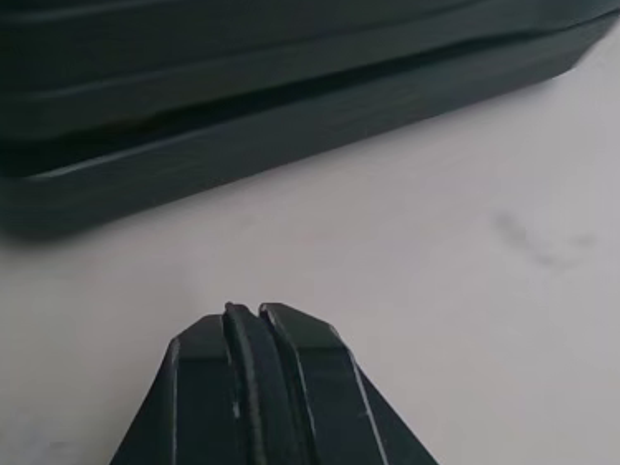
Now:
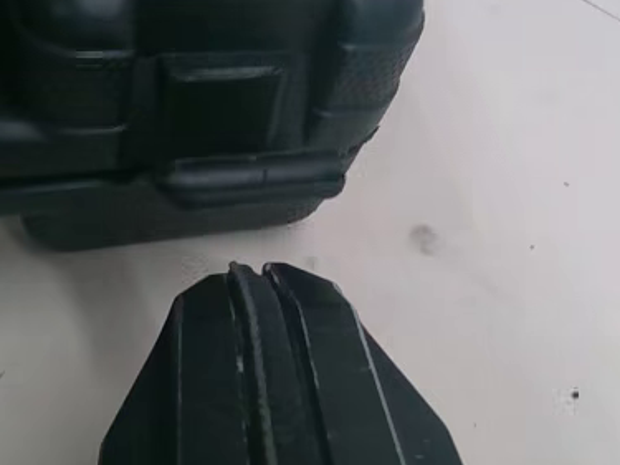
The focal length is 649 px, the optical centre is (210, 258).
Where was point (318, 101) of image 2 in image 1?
moved
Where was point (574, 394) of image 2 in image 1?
out of view
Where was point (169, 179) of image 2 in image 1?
moved
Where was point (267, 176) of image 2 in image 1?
moved
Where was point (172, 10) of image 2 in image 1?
moved
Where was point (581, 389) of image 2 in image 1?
out of view
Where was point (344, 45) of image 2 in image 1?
moved
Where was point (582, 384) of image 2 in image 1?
out of view
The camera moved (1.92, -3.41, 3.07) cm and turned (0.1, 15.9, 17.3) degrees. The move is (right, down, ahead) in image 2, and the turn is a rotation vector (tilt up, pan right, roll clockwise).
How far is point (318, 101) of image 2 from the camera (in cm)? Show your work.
In image 1: it moved, so can't triangulate
Estimated depth ~ 10.5 cm
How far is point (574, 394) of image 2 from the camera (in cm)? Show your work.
In image 1: out of view, so can't triangulate
Estimated depth ~ 13.8 cm
